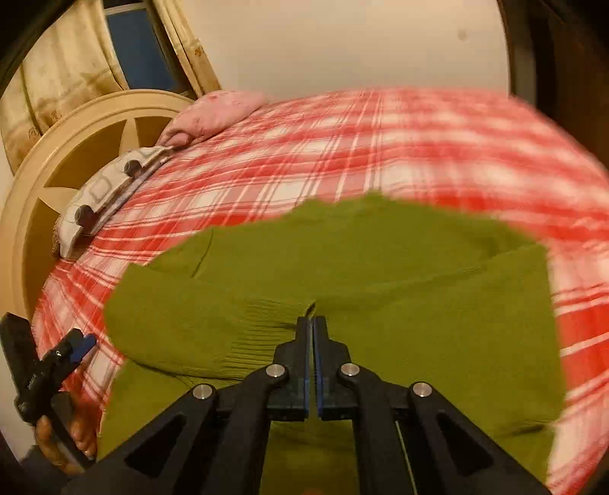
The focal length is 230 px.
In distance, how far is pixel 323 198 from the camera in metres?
0.30

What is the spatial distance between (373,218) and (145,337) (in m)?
0.27

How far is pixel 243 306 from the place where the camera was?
0.681ft

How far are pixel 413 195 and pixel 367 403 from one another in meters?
0.25

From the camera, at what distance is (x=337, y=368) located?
8.3 centimetres

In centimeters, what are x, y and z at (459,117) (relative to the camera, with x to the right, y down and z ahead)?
(39.6, -37.3, 42.2)

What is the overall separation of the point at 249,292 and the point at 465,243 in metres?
0.21

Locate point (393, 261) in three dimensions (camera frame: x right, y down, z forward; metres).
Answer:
(0.075, 0.000, 0.193)

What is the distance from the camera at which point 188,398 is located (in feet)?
0.20

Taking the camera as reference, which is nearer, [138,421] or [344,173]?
[138,421]

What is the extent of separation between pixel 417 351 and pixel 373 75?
76.28 inches

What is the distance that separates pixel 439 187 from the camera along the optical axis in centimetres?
24.8

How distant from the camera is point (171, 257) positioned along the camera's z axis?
0.966ft

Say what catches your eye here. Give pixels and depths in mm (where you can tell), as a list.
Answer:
- headboard [57, 160]
- sweater [381, 267]: 194 mm

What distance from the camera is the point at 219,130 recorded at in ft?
2.82

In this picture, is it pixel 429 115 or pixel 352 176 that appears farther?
pixel 429 115

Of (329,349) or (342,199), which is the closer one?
(329,349)

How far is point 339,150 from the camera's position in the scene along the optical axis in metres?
0.40
